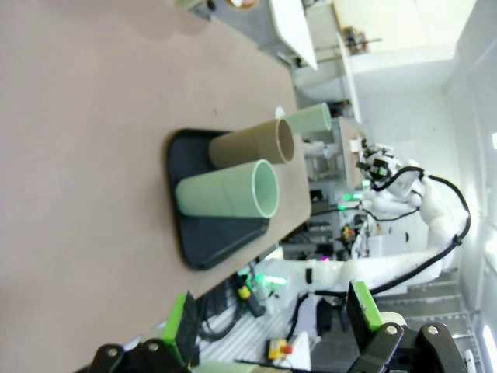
The true length of the cup @ column 242, row 190, not its pixel size, is 17 centimeters.
The width across the cup @ column 242, row 190 works out to 7 centimeters.
Along the camera's viewing axis, the cup @ column 242, row 190 is 39 centimeters out.
